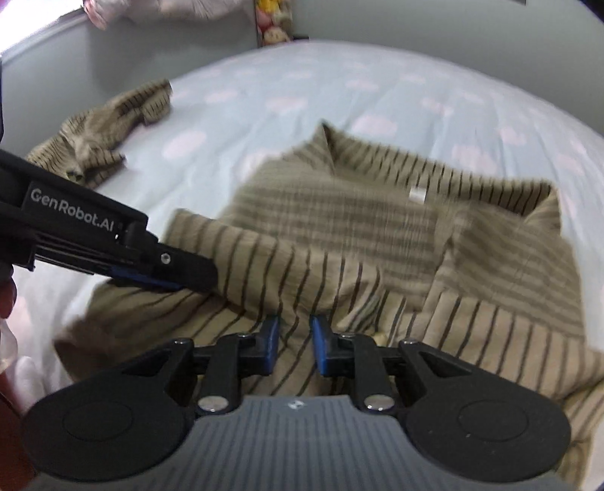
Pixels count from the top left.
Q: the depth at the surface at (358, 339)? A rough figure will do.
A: 9 cm
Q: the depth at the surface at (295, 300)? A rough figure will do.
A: 16 cm
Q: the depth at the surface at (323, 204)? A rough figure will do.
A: 21 cm
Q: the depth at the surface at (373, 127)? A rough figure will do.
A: 36 cm
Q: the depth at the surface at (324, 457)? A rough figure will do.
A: 4 cm
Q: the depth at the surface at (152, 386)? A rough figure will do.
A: 6 cm
